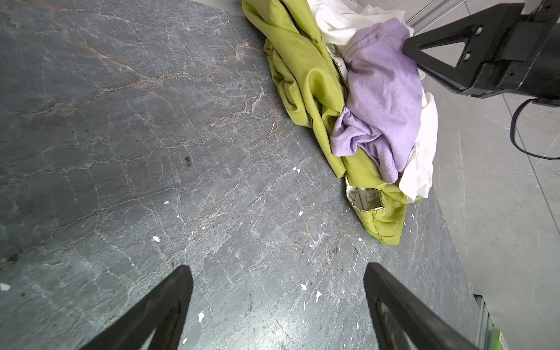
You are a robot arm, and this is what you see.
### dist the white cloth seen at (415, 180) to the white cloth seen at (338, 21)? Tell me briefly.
Best guess: 25.4 centimeters.

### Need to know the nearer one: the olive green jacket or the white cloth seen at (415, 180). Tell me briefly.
The olive green jacket.

